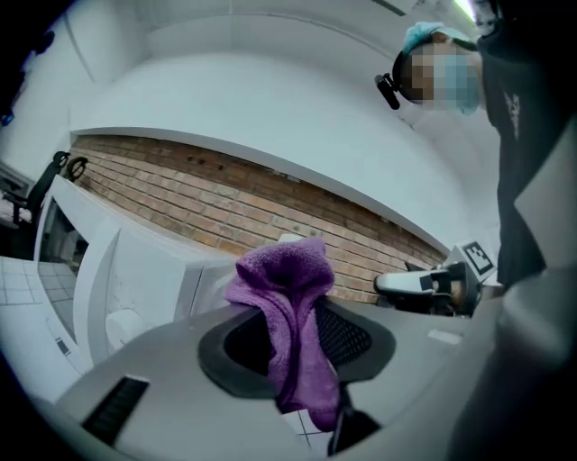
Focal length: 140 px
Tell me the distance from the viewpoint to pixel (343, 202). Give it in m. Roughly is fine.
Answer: About 0.72 metres.
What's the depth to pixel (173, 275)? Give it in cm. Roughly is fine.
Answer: Around 8 centimetres.
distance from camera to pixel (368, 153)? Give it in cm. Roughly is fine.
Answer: I'd say 68 centimetres.
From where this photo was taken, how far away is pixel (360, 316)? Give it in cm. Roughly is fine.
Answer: I'd say 7 centimetres.
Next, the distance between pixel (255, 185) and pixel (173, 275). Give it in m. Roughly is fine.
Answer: About 0.61 metres, straight-line.
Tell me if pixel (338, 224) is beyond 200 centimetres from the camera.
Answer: No.
